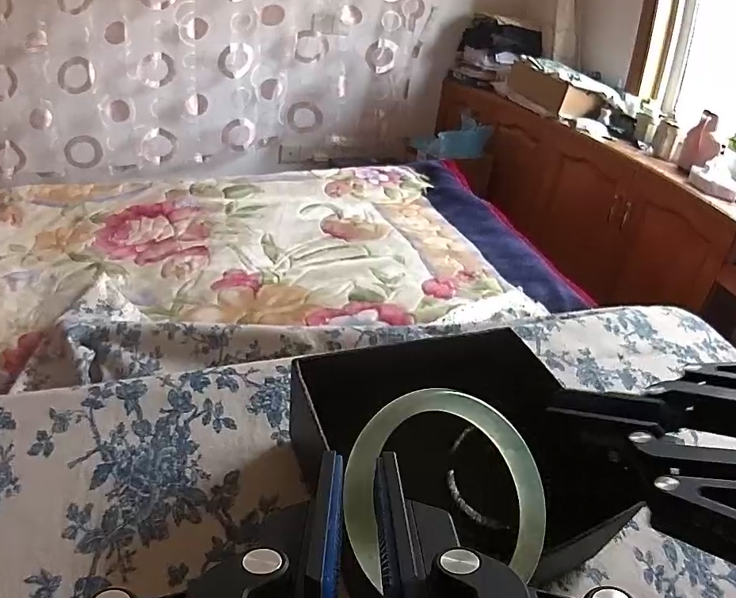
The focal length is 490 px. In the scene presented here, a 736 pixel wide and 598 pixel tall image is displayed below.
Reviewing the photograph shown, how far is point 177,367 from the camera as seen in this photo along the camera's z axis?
1.841 feet

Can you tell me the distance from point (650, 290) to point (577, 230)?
355mm

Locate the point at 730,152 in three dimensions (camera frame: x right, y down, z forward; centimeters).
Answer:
(122.2, -53.0, 126.3)

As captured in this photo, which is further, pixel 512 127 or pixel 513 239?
pixel 512 127

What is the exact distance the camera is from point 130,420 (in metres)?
0.247

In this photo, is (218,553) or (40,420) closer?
(218,553)

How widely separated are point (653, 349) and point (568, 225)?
4.513ft

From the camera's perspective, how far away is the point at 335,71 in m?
1.920

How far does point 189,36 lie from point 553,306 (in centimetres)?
162.6

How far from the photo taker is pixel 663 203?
125.9cm

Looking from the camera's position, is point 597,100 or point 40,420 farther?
point 597,100

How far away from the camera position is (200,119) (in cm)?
182.4

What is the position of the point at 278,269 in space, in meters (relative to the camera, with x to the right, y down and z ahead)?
(-0.174, -0.058, 0.941)

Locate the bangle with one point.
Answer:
[444,487]

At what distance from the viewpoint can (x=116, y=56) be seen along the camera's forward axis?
152.4 centimetres

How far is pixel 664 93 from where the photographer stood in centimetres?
165.3

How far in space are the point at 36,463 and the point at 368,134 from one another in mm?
2089

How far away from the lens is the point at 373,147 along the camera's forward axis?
2137 mm
